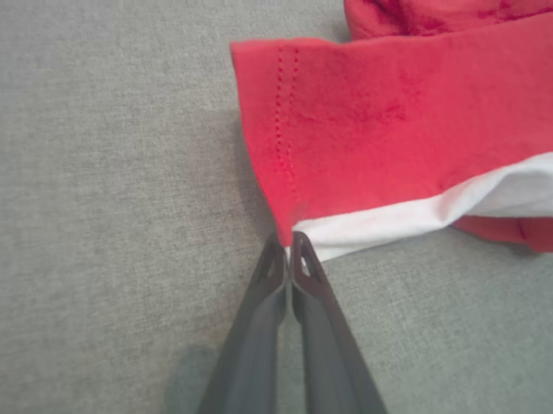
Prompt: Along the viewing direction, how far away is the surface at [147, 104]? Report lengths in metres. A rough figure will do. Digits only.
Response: 0.12

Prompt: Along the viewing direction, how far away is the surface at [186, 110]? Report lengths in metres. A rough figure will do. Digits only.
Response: 0.13

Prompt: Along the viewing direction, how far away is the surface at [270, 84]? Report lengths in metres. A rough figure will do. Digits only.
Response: 0.09

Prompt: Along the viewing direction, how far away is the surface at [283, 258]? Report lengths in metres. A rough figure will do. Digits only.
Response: 0.09

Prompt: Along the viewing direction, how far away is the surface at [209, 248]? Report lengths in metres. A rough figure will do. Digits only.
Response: 0.10

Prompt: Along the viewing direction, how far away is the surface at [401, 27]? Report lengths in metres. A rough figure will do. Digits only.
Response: 0.15

